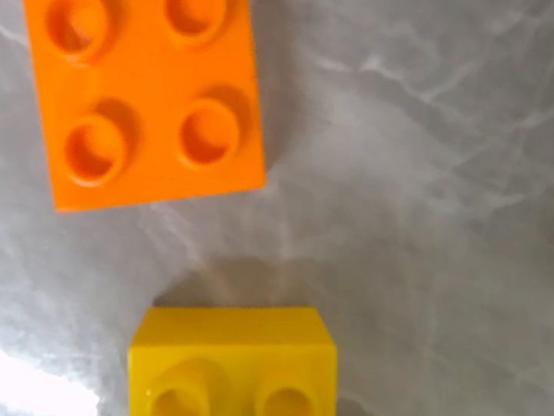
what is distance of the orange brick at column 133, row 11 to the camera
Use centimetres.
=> Around 7.2 centimetres.
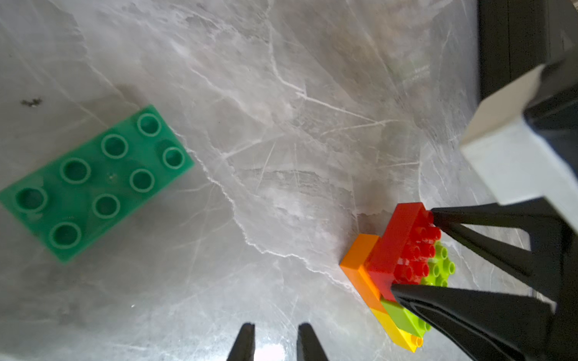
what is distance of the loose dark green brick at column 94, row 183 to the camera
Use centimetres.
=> Around 9.9 centimetres.
